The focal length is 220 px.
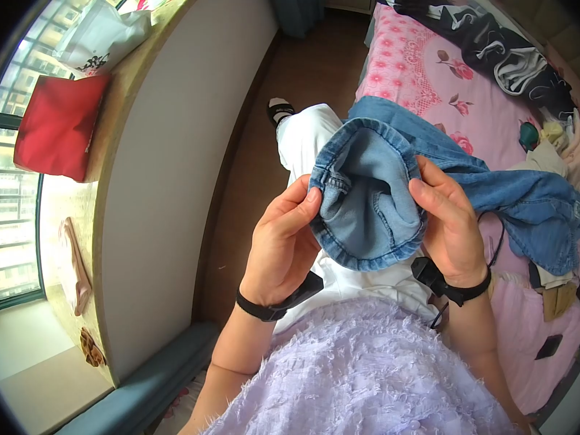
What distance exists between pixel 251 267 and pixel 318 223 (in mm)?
84

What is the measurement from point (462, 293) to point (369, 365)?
0.442 feet

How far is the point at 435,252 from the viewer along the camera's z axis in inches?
8.25

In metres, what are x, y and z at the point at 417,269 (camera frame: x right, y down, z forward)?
(0.171, 0.069, 0.260)

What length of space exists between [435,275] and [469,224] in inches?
4.29

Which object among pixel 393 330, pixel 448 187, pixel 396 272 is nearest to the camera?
pixel 448 187

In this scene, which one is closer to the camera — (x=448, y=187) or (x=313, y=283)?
(x=448, y=187)

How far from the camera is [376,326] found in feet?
0.83

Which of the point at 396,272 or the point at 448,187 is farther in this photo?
the point at 396,272

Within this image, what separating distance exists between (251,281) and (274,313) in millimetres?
53

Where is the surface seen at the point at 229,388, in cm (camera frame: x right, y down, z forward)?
(-8.9, 23.8, 23.8)

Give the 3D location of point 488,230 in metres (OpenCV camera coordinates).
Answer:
(0.497, 0.026, 0.398)

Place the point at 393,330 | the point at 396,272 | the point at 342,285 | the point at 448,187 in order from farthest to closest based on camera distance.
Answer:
1. the point at 342,285
2. the point at 396,272
3. the point at 393,330
4. the point at 448,187

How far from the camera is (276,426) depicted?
0.13 m

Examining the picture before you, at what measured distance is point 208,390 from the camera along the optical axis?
0.765 feet

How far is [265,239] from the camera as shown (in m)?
0.21

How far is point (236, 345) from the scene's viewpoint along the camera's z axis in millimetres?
272

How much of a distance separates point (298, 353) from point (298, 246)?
13.1 centimetres

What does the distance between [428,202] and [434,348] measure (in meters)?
0.17

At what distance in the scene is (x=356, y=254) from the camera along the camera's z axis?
9.74 inches

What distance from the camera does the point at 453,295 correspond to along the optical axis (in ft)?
0.65

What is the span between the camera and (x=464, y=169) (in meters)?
0.38

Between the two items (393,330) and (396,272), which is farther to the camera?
(396,272)
